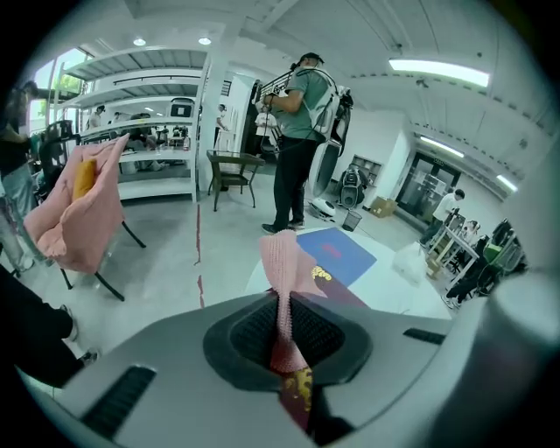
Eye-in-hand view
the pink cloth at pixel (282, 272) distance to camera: 11 centimeters
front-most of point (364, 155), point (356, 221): Point (356, 221)
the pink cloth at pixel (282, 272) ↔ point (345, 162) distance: 399 centimeters
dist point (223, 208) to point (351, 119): 394 centimeters
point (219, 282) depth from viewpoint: 79 centimeters
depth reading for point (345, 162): 321 centimeters
